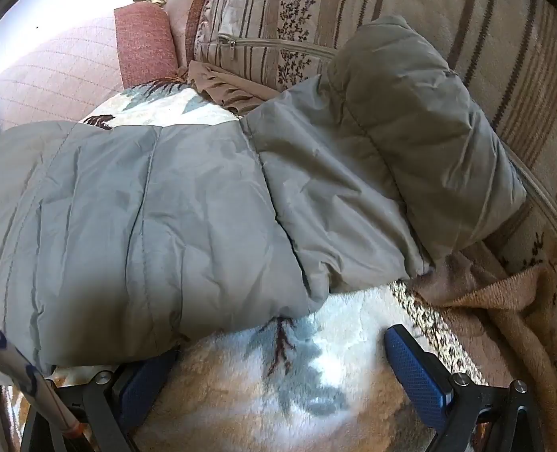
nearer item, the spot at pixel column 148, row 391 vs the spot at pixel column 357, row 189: spot at pixel column 148, row 391
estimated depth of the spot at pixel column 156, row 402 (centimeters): 7.8
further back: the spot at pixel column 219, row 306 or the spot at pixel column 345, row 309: spot at pixel column 345, row 309
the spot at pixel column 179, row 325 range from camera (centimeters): 8.5
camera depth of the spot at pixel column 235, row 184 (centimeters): 13.1
